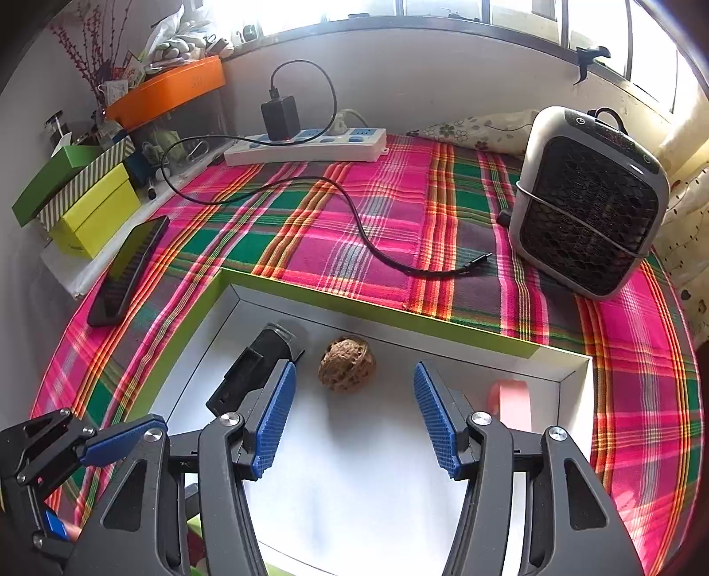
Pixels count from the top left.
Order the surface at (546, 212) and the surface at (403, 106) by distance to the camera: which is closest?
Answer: The surface at (546, 212).
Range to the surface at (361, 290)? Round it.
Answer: 19 cm.
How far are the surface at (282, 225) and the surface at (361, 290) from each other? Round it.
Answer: 11 cm.
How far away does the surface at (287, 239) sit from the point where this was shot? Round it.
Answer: 23 cm.
